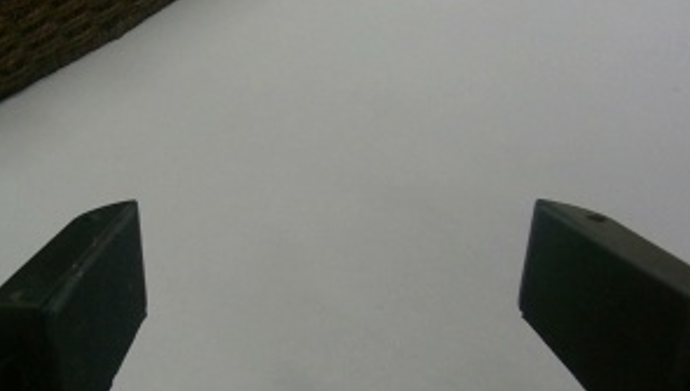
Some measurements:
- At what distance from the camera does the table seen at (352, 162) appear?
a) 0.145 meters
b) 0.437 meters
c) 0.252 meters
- c) 0.252 meters
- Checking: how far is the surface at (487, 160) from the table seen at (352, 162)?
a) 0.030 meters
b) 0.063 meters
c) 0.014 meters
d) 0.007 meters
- b) 0.063 meters
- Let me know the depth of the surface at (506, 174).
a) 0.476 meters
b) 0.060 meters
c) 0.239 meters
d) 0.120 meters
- c) 0.239 meters
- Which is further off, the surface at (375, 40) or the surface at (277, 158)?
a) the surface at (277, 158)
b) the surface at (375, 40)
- b) the surface at (375, 40)
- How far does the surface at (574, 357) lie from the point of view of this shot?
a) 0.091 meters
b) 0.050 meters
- a) 0.091 meters
